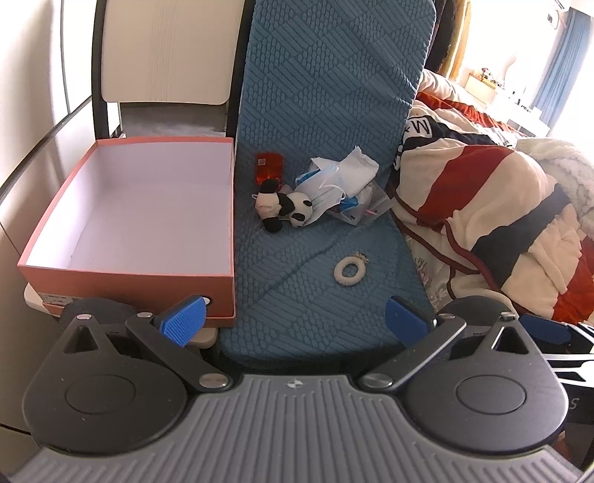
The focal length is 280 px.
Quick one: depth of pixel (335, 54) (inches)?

about 17.2 inches

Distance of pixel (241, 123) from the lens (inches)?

about 19.7 inches

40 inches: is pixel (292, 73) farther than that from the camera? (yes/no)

no

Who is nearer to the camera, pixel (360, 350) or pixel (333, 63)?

pixel (360, 350)

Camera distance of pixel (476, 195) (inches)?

about 16.3 inches

